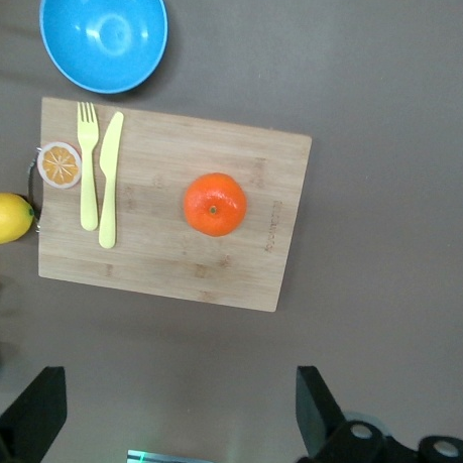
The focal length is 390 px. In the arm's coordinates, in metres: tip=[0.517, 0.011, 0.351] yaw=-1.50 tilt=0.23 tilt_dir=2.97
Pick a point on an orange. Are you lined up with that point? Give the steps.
Orange: pixel (214, 200)
Where the gripper would land: (211, 203)
Error right in the picture ≈ 0.003 m
Error up in the picture ≈ 0.003 m
Picture right, in the arm's axes = (cos(yaw), sin(yaw)) = (cos(-1.50), sin(-1.50)) = (0.071, -0.997)
Picture up, in the arm's axes = (-sin(yaw), cos(yaw)) = (0.997, 0.071)
Move = error right × picture right + error up × picture up = 0.003 × (0.071, -0.997) + 0.003 × (0.997, 0.071) = (0.003, -0.003) m
New position = tip + move = (0.517, 0.011) + (0.003, -0.003) = (0.520, 0.008) m
Distance to move = √(0.003² + (-0.003)²) = 0.004 m
Lined up (within 0.02 m)? 0.004 < 0.02, so yes
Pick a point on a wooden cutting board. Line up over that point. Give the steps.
Wooden cutting board: pixel (159, 257)
Where the gripper would land: (211, 203)
Error right in the picture ≈ -0.072 m
Error up in the picture ≈ -0.089 m
Picture right, in the arm's axes = (cos(yaw), sin(yaw)) = (cos(-1.50), sin(-1.50)) = (0.071, -0.997)
Picture up, in the arm's axes = (-sin(yaw), cos(yaw)) = (0.997, 0.071)
Move = error right × picture right + error up × picture up = -0.072 × (0.071, -0.997) + (-0.089) × (0.997, 0.071) = (-0.094, 0.065) m
New position = tip + move = (0.517, 0.011) + (-0.094, 0.065) = (0.423, 0.076) m
Distance to move = √((-0.094)² + 0.065²) = 0.114 m
Lined up before the move (within 0.02 m)? 0.114 ≥ 0.02, so no
